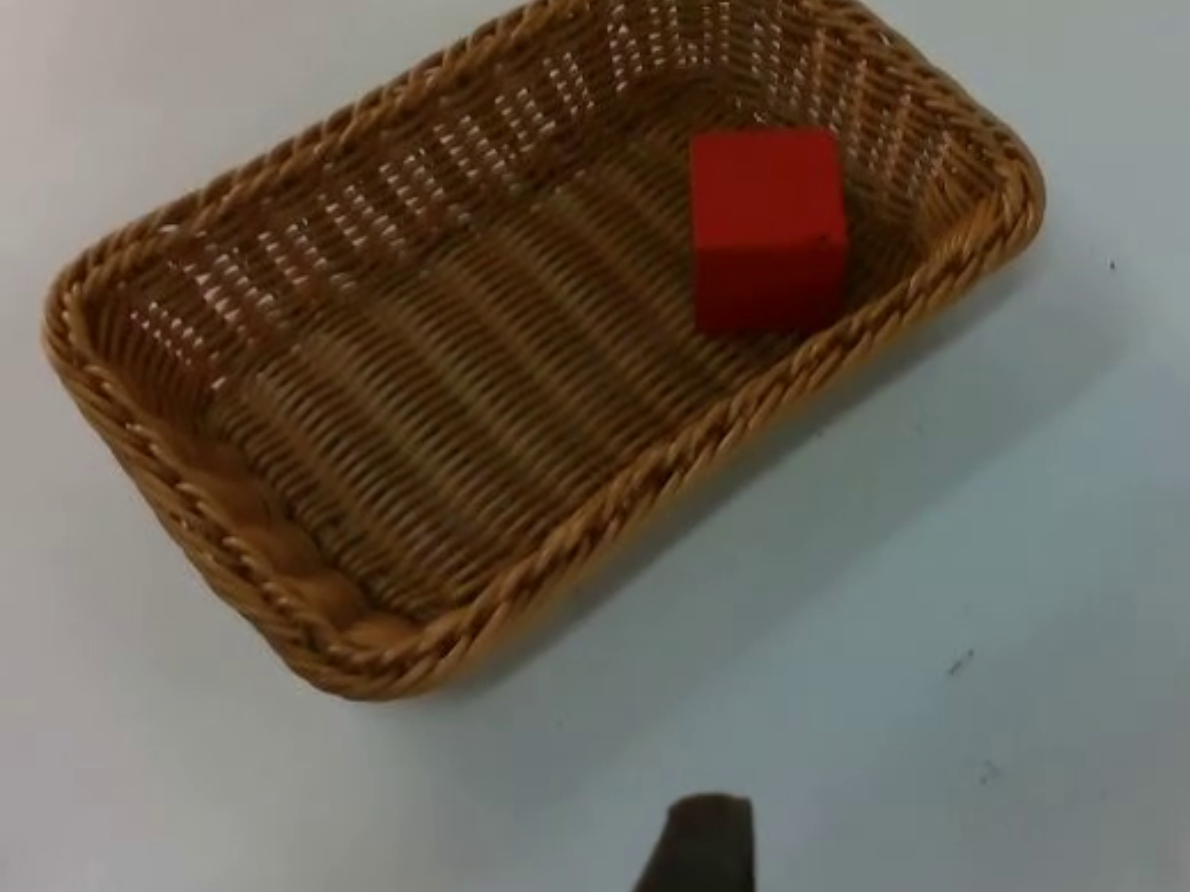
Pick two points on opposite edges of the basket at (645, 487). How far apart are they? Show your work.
Actual size ≈ 29.6 cm
Edges: (173, 537), (872, 12)
Apparent size = √((872 - 173)² + (537 - 12)²) = 874 px
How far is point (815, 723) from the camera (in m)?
0.440
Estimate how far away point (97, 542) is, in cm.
47.2
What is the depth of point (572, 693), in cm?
44.5
